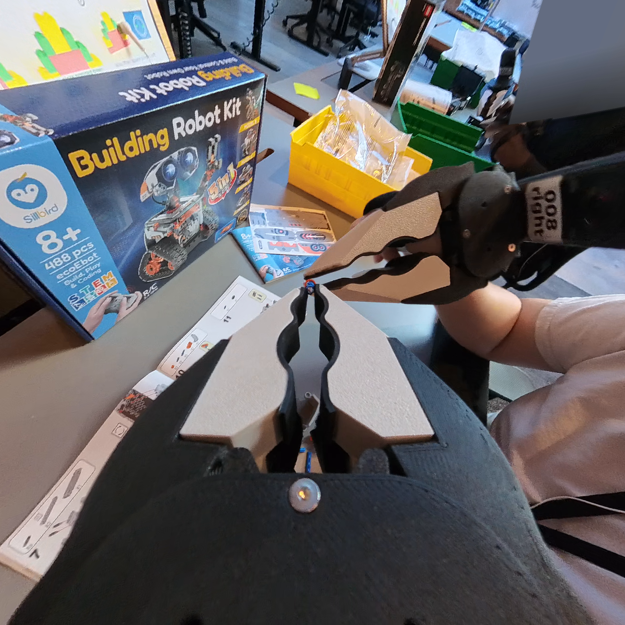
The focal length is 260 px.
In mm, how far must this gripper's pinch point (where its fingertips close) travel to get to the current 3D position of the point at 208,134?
252

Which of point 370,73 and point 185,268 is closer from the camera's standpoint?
point 185,268

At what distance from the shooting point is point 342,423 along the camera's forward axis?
0.227 feet

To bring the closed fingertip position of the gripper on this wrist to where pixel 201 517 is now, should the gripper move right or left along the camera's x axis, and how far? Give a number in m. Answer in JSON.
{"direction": "left", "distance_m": 0.019}

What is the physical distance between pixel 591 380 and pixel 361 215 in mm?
455

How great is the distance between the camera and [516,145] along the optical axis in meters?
0.72

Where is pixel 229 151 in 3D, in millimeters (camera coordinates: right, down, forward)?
(-106, -206, 336)

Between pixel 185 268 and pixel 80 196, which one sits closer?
pixel 80 196

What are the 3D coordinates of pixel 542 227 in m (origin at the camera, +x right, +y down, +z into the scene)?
(0.152, -0.056, 0.173)

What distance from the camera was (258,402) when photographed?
7.3 centimetres

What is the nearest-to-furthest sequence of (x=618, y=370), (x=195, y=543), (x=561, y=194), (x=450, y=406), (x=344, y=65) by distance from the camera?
(x=195, y=543)
(x=450, y=406)
(x=561, y=194)
(x=618, y=370)
(x=344, y=65)

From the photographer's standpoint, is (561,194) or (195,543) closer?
(195,543)

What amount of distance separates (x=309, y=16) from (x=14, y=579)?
5003 millimetres

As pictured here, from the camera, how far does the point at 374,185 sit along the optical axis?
513 millimetres

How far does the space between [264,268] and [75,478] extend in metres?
0.34

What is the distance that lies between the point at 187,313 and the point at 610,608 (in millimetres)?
506

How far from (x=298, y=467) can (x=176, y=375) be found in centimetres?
18.4

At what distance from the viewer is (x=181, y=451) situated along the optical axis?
0.06 m

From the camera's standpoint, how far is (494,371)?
0.59 metres

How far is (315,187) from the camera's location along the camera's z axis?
57.3 cm

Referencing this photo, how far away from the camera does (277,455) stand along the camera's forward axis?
0.30 m

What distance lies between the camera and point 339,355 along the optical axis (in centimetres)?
8.8

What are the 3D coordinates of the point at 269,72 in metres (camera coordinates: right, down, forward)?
(-0.439, -2.442, 2.671)

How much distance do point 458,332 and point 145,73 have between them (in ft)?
1.59

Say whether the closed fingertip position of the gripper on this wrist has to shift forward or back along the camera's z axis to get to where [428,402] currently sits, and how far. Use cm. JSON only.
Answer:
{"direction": "back", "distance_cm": 8.1}

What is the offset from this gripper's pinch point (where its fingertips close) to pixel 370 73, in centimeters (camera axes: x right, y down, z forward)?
(23.9, -97.2, 93.0)

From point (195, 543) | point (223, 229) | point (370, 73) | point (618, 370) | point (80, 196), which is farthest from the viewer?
point (370, 73)
